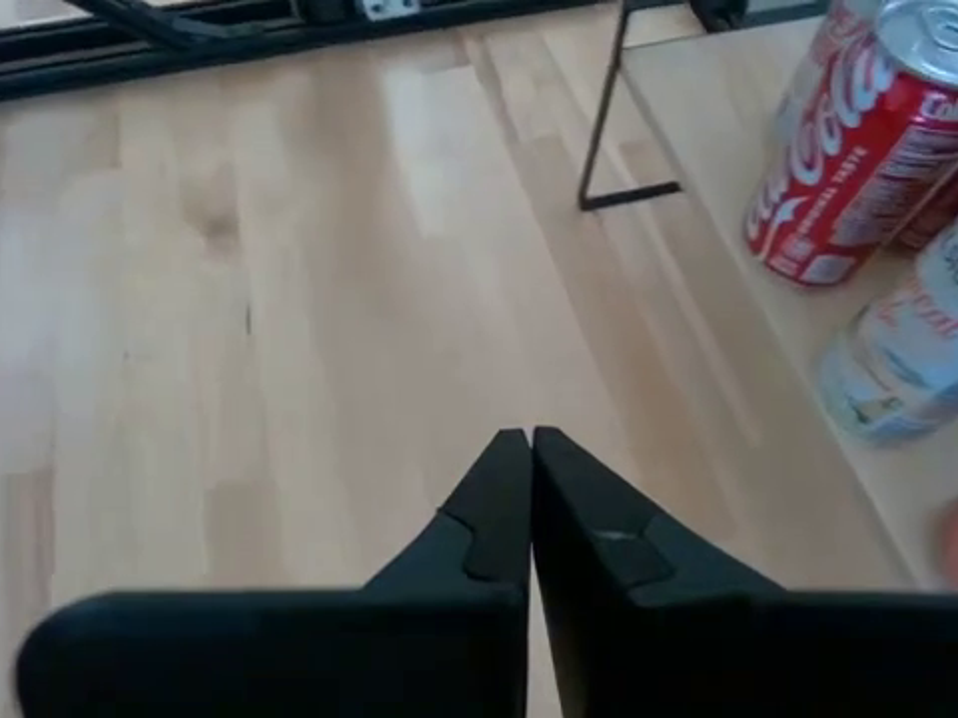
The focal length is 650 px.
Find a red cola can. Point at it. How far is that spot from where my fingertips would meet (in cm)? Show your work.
Where the fingertips would meet: at (527, 471), depth ≈ 10.9 cm
Red cola can: at (913, 100), depth ≈ 23.1 cm
Ahead = object depth - fingertip depth = 23.1 - 10.9 = 12.2 cm
Right of the fingertips ≈ 15.1 cm
Down from the fingertips ≈ -11.2 cm
Straight-line distance = sqrt(ahead^2 + right^2 + down^2) = sqrt(12.2^2 + 15.1^2 + (-11.2)^2) = 22.4 cm
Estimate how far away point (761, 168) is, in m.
0.36
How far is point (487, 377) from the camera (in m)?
0.47
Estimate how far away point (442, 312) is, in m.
0.49
